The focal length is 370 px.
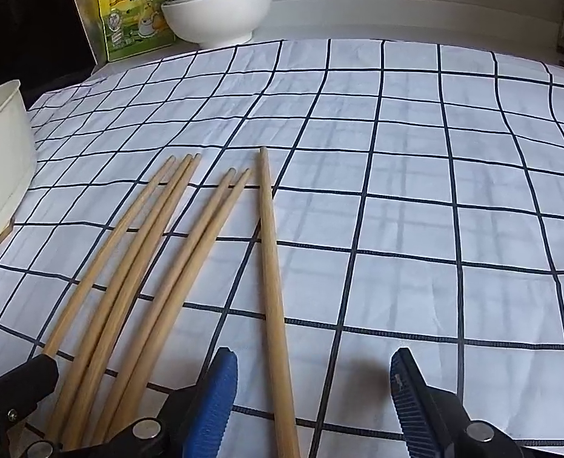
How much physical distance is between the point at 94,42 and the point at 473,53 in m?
0.528

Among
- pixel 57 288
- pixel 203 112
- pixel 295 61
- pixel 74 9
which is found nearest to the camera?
pixel 57 288

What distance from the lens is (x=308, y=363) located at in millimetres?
129

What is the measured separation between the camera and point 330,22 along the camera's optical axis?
1.482 feet

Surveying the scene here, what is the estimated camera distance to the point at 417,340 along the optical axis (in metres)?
0.128

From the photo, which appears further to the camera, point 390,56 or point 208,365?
point 390,56

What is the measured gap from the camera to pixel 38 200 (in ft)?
0.819

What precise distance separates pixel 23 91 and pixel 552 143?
787 mm

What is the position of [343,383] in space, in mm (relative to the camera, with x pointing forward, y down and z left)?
(121, 54, -21)

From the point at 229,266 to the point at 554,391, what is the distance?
5.76 inches

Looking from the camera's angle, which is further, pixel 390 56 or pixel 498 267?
pixel 390 56

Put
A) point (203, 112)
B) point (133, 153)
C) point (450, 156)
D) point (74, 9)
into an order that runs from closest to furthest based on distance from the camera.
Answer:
1. point (450, 156)
2. point (133, 153)
3. point (203, 112)
4. point (74, 9)

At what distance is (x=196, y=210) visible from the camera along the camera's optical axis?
0.201m

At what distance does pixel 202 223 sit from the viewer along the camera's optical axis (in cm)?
18.5

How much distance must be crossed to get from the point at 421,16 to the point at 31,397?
53.3 cm

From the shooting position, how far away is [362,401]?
116 millimetres

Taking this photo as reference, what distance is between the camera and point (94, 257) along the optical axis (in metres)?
0.185

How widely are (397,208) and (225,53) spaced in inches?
10.25

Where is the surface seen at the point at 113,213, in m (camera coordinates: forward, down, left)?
(0.211, -0.012, 0.103)

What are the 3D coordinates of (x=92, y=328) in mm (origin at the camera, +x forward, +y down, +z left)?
(150, 42, 87)

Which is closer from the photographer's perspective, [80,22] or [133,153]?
[133,153]

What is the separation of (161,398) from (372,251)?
0.108 meters

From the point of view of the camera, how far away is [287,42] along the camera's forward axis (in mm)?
319
